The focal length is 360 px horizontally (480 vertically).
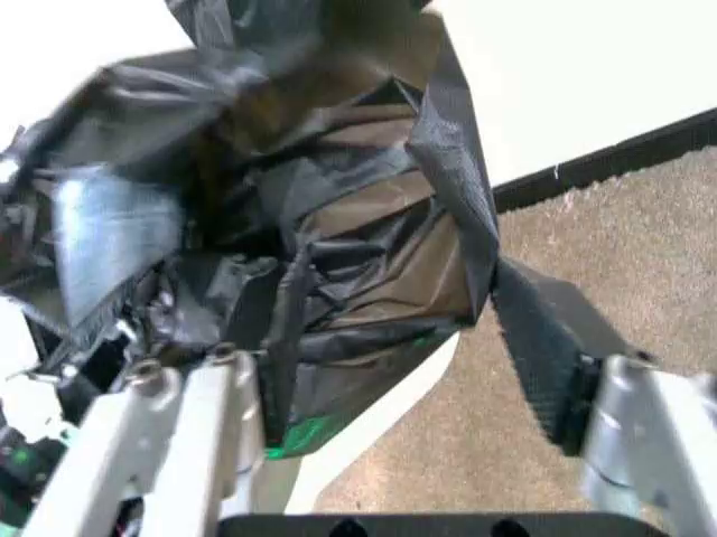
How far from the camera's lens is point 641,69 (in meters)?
0.45

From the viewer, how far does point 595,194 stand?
0.57 meters

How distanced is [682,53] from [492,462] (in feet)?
1.50

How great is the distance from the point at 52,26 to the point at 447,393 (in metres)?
0.72

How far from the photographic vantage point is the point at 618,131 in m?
0.52

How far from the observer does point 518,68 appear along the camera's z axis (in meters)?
0.47

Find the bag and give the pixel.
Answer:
[336,247]

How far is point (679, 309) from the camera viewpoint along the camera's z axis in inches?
18.25

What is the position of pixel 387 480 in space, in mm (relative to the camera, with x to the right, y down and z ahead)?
(53, 255, 597)

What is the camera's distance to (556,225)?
1.949 ft

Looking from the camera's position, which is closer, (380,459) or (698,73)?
(698,73)

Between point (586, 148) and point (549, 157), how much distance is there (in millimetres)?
50

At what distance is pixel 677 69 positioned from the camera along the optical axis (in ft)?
1.46

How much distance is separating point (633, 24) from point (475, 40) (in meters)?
0.17

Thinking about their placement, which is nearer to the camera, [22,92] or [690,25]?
[690,25]

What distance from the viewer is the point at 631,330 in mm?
487

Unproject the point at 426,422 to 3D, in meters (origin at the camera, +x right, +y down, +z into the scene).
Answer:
(0.117, 0.184, 0.598)
